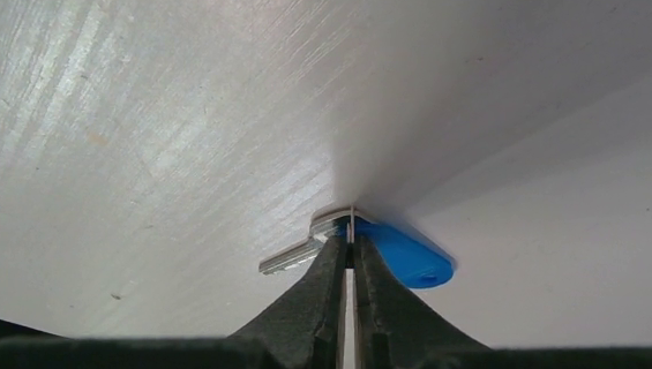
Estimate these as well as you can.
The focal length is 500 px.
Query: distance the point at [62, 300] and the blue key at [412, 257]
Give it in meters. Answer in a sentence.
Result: The straight-line distance between the point at [62, 300] and the blue key at [412, 257] is 0.154 m.
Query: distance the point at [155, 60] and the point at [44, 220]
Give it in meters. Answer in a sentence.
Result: The straight-line distance between the point at [155, 60] and the point at [44, 220] is 0.088 m.
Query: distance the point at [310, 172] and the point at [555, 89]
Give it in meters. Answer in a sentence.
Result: The straight-line distance between the point at [310, 172] and the point at [555, 89] is 0.063 m.
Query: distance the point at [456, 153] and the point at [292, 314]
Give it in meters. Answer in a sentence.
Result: The straight-line distance between the point at [456, 153] and the point at [292, 314] is 0.060 m.
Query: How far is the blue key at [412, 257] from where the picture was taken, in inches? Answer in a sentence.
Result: From where the picture was taken, the blue key at [412, 257] is about 6.3 in away.
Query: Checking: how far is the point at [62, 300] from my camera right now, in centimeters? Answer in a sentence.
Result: Seen from the camera, the point at [62, 300] lies at a depth of 21.7 cm.
